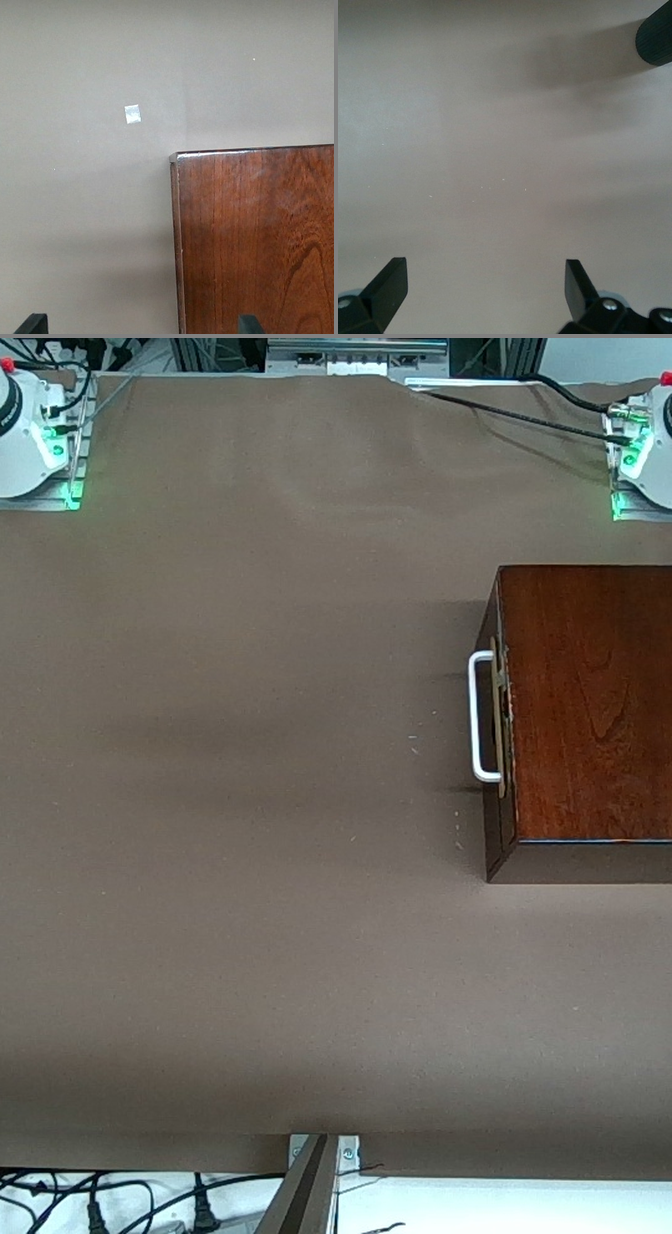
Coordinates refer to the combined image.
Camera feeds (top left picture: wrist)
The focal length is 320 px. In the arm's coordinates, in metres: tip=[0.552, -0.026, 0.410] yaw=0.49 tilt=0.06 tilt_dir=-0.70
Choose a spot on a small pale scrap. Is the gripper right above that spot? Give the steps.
Small pale scrap: pixel (132, 114)
Where the gripper would land: (153, 205)
Offset right in the image: about -0.032 m
Offset up in the image: about 0.157 m
Image right, in the arm's axes = (cos(yaw), sin(yaw)) = (cos(0.49), sin(0.49)) = (0.882, 0.471)
Image up, in the arm's axes = (-sin(yaw), cos(yaw)) = (-0.471, 0.882)
Move = offset right * image right + offset up * image up = -0.032 * (0.882, 0.471) + 0.157 * (-0.471, 0.882) = (-0.102, 0.123) m
Goal = tip + move = (0.552, -0.026) + (-0.102, 0.123) = (0.450, 0.097) m
Distance to move = sqrt((-0.102)^2 + 0.123^2) = 0.160 m
Lined up (within 0.02 m)? 0.160 >= 0.02, so no
